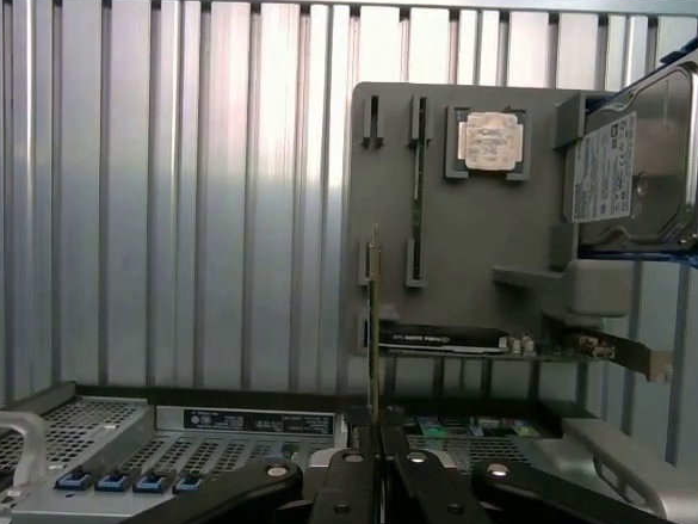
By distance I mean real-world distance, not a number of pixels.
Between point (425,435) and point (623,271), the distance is 0.174 m.
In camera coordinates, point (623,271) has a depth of 0.237 m.
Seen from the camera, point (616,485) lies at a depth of 0.262 m.
